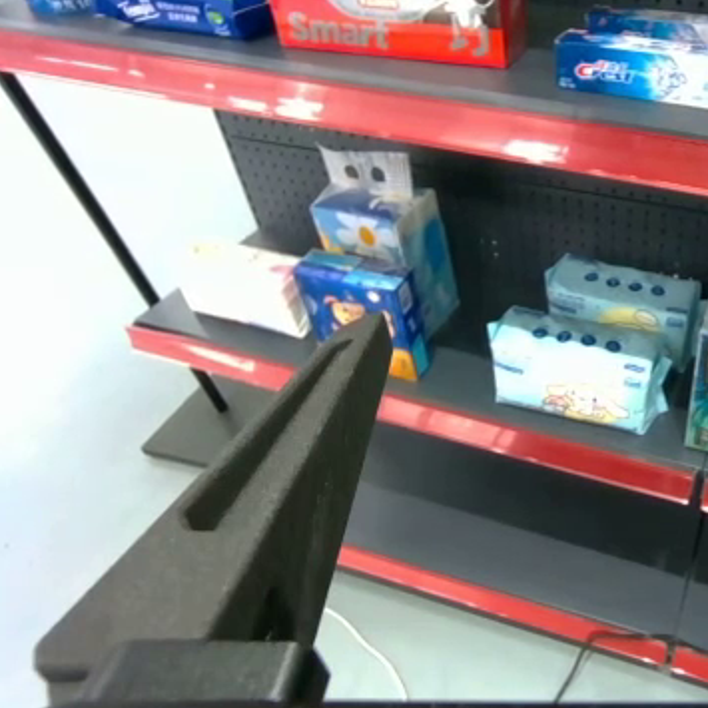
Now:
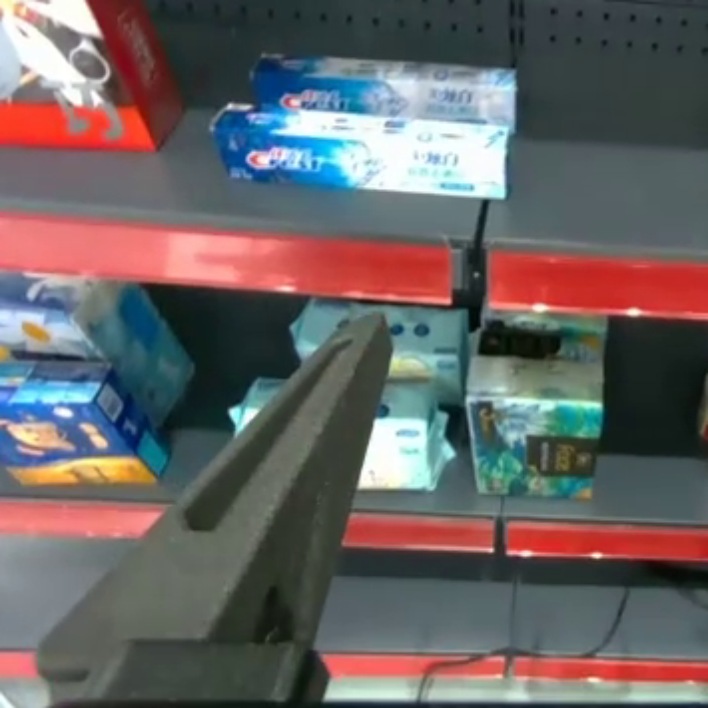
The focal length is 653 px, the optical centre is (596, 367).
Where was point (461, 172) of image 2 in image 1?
out of view
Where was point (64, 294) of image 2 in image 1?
[393, 207]
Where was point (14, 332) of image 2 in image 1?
[353, 234]
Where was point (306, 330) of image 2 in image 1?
[558, 276]
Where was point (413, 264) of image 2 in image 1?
[697, 157]
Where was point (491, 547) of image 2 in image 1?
[686, 499]
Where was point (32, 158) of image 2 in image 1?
[422, 66]
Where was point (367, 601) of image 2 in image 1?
[549, 557]
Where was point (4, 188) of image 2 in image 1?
[403, 79]
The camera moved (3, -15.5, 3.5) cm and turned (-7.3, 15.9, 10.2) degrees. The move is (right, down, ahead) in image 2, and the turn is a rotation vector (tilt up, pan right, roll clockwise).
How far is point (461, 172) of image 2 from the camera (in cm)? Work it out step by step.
Same point in image 1: out of view, so can't triangulate
Depth: about 45.8 cm
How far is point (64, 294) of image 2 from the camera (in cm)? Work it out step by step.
Same point in image 1: (393, 207)
Lens distortion: too large to triangulate
Depth: about 64.6 cm
